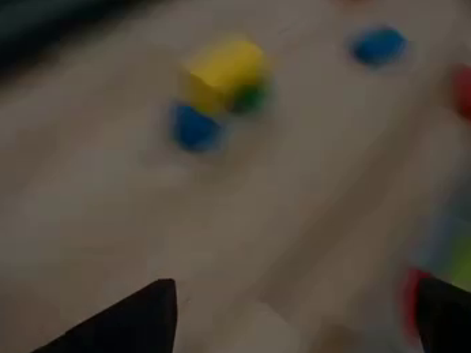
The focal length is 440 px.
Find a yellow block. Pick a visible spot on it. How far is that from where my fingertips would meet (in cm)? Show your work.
Where the fingertips would meet: at (300, 302), depth ~ 11.0 cm
Yellow block: at (230, 68), depth ~ 31.2 cm
Forward = object depth - fingertip depth = 31.2 - 11.0 = 20.2 cm
Right of the fingertips ~ -3.0 cm
Down from the fingertips ~ -13.0 cm
Total distance = sqrt(forward**2 + right**2 + down**2) = sqrt(20.2**2 + (-3.0)**2 + (-13.0)**2) = 24.2 cm
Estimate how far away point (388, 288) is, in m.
0.33
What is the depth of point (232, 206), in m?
0.33
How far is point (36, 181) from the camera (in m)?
0.30
